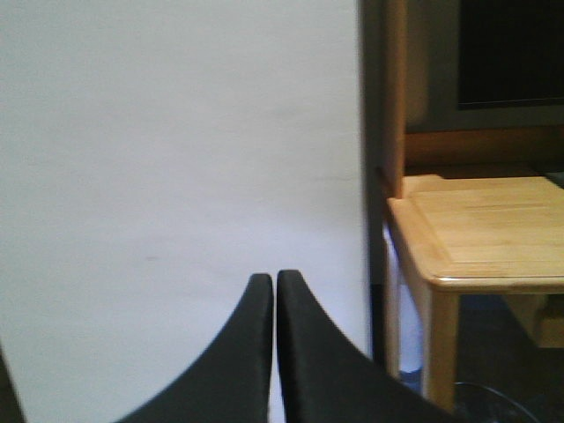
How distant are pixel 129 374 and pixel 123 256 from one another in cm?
32.7

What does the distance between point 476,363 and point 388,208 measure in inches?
29.81

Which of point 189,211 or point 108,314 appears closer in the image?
point 189,211

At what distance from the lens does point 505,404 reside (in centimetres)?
129.0

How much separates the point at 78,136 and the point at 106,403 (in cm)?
69.4

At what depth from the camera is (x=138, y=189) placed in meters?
0.89

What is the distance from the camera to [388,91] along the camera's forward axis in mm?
879

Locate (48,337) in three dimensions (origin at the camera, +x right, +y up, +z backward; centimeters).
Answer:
(-54.3, -34.8, -105.9)

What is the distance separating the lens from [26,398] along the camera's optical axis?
1.15 metres

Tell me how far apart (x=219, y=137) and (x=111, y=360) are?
0.63 metres

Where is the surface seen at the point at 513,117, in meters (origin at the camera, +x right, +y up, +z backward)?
(0.551, 0.175, -1.015)

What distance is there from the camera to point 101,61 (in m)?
0.81

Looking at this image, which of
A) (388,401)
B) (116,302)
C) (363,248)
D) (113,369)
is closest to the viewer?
(388,401)

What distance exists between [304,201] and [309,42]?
298mm

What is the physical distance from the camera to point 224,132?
2.744ft

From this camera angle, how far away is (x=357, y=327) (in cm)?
96.3

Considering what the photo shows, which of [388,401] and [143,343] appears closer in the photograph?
[388,401]

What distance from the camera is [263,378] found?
0.236 ft

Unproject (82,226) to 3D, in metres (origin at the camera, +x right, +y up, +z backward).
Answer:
(-0.408, -0.070, -0.937)

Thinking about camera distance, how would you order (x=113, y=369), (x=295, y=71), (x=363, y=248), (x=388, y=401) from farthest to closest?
(x=113, y=369)
(x=363, y=248)
(x=295, y=71)
(x=388, y=401)

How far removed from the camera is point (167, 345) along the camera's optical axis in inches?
40.46

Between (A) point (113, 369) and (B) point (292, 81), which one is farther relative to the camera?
(A) point (113, 369)

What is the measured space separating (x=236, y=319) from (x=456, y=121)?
1.06 metres
